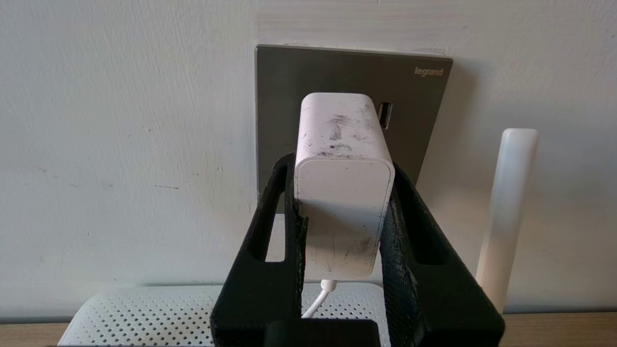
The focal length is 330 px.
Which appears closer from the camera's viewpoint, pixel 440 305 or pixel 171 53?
pixel 440 305

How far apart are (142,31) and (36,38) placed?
0.045 meters

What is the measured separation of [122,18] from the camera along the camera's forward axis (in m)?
0.135

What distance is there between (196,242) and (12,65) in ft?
0.406

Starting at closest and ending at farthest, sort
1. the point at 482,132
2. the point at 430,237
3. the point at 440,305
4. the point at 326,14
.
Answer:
1. the point at 440,305
2. the point at 430,237
3. the point at 326,14
4. the point at 482,132

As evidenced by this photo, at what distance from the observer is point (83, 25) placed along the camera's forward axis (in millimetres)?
135

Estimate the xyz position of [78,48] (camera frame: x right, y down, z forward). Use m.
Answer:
(-0.100, -0.054, 0.140)

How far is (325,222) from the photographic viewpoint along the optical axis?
10.8cm

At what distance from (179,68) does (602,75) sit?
0.702 feet

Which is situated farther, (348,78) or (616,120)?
(616,120)

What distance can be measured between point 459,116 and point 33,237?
253 mm

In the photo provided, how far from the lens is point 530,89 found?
0.169 meters

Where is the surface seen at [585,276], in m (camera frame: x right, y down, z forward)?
(0.224, 0.083, 0.260)

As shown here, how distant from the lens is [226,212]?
0.191 m

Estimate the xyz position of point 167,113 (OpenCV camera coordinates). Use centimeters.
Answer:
(-6.9, -2.9, 15.7)

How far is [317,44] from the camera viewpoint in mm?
147

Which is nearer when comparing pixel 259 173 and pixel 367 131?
pixel 367 131

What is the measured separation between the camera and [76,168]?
6.64 inches

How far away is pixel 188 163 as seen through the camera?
0.173 meters

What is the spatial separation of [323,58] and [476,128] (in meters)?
0.097

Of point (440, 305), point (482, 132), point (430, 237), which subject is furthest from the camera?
point (482, 132)

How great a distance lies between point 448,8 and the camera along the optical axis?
0.476ft
